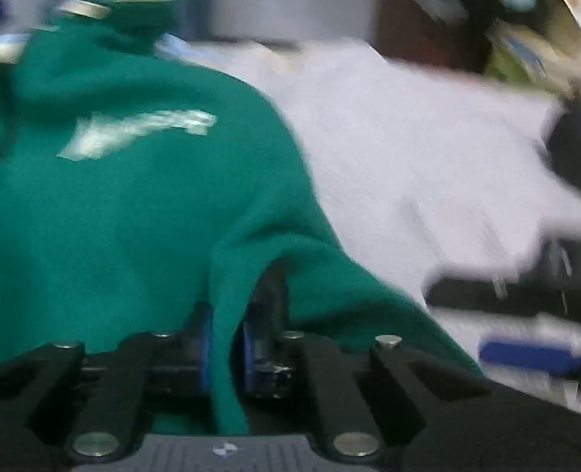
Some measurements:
Q1. In the actual world, the surface at 349,58 is how far from the grey cover at 405,135?
A1. 0.150 metres

Q2. Which of these two is further from the camera: the grey cover at 405,135, the surface at 565,49?
A2. the surface at 565,49

Q3. between the surface at 379,23 and the surface at 349,58 which is further from camera
A3. the surface at 379,23

Q4. Ranking the surface at 306,61 and the surface at 363,188 by distance from the camera, which comes out farther?
A4. the surface at 306,61

